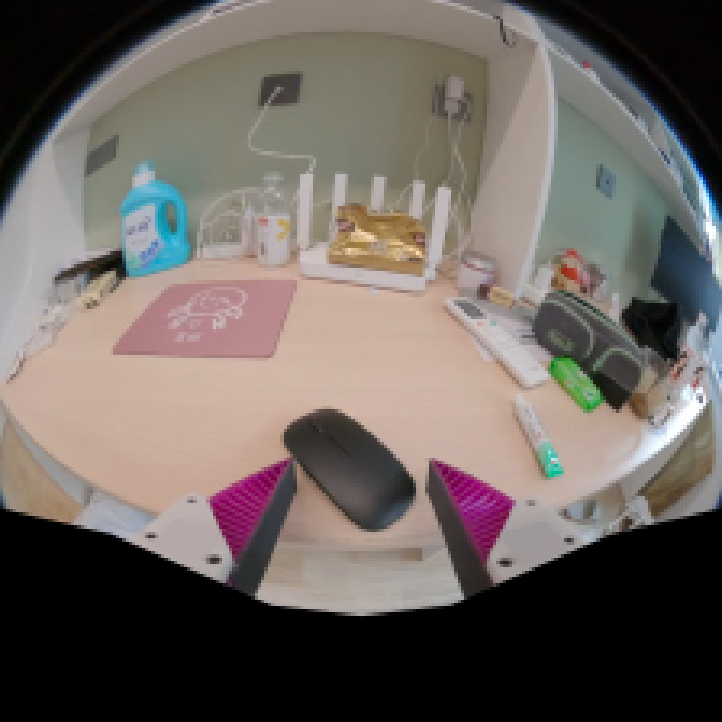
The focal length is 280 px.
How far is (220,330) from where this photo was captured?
13.17 inches

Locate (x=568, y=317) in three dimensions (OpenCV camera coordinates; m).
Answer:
(0.286, -0.059, 0.307)

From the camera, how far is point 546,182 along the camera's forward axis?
0.986ft

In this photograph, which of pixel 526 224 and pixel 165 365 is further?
pixel 526 224

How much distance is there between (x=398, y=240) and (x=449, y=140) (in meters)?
0.332

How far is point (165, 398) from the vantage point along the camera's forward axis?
0.781 feet

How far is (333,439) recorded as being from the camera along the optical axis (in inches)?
7.91

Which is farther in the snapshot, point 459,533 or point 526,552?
point 459,533

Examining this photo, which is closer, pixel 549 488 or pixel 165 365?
pixel 549 488

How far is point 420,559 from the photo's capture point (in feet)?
2.564

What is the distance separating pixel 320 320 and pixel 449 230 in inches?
16.83

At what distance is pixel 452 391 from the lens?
0.935 ft

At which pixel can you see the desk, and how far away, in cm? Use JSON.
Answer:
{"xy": [195, 404], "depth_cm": 23.8}

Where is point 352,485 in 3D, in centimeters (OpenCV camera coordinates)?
(-0.6, 8.4, 17.6)

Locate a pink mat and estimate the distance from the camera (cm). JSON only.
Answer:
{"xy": [207, 314], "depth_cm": 36.3}

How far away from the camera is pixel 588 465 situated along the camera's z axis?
20.7cm

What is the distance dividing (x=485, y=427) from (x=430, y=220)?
0.503 meters

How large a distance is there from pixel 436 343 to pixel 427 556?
0.826 meters

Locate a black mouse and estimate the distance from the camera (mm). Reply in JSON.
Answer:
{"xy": [349, 465], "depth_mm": 186}

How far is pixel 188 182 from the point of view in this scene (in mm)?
472
